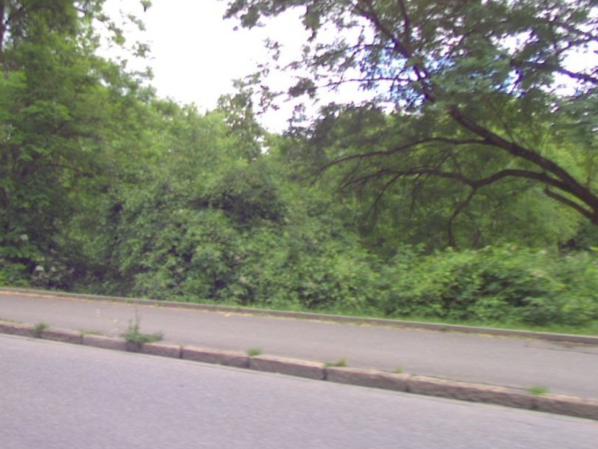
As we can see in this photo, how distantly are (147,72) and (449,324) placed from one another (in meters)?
9.50

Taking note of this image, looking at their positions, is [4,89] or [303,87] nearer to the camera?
[4,89]

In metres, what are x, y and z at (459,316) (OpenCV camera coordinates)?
(2.18, 1.26, 10.95)

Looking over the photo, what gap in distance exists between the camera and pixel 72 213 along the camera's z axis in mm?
16540

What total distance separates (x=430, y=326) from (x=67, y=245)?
988 cm

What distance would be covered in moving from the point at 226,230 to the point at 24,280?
5368 millimetres

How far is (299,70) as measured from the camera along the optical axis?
76.4 ft

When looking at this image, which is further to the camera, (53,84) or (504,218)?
(504,218)

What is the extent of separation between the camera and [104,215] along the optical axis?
570 inches

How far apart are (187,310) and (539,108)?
13.5 meters

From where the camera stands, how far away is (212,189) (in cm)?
1311

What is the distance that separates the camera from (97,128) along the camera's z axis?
1493cm

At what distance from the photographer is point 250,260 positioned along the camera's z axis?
12551mm

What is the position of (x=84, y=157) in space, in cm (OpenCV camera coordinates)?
(-468, -145, 1555)

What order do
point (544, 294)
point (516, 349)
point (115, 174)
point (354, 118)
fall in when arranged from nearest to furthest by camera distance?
point (516, 349)
point (544, 294)
point (115, 174)
point (354, 118)

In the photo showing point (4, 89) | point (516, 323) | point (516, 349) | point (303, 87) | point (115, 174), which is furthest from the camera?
point (303, 87)

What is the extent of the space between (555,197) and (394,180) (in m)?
5.91

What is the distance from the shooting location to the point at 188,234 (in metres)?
12.8

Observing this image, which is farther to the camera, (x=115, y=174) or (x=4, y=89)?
(x=115, y=174)

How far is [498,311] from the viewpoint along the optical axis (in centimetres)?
1060

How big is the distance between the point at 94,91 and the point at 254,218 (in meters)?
6.31

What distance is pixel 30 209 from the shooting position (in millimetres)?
16520

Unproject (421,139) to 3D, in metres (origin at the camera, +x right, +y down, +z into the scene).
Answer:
(3.31, -2.30, 21.62)
